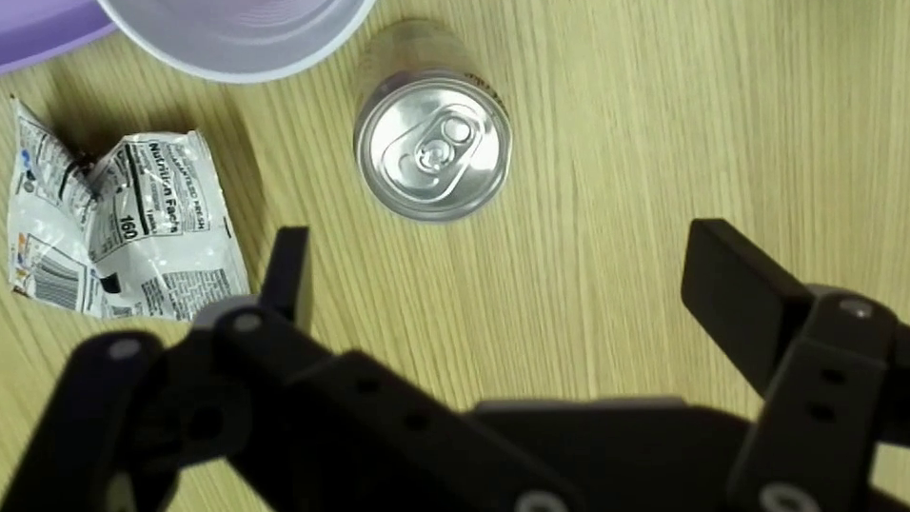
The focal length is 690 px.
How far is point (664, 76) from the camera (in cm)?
33.9
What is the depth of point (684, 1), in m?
0.33
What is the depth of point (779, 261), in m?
0.38
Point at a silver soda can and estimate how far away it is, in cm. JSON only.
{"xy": [431, 133], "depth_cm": 23.7}
